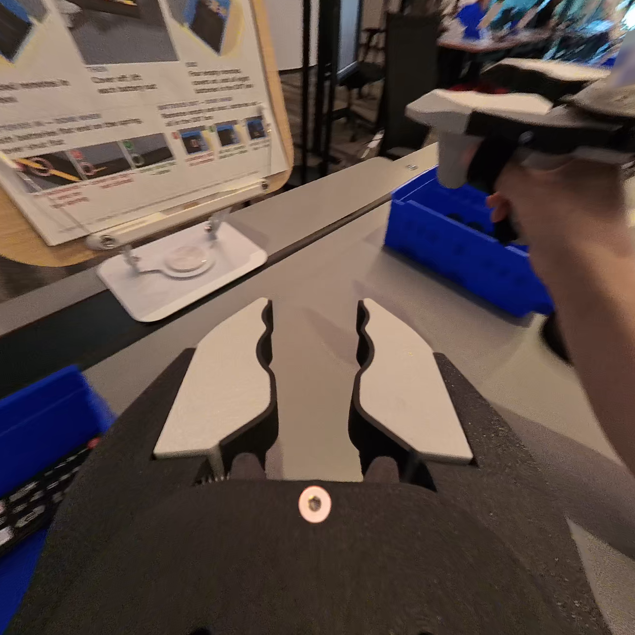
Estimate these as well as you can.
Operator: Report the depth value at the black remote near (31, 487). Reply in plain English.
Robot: The distance between the camera and the black remote near (31, 487) comes out to 224 mm.
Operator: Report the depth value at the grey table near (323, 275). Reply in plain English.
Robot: The distance between the camera and the grey table near (323, 275) comes out to 455 mm.
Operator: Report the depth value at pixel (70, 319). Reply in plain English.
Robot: The distance between the camera and pixel (70, 319) comes out to 359 mm.
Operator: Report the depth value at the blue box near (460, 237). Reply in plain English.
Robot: The distance between the camera and the blue box near (460, 237) comes out to 406 mm.
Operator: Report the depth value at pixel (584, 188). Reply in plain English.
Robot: The distance between the camera and pixel (584, 188) comes out to 174 mm.
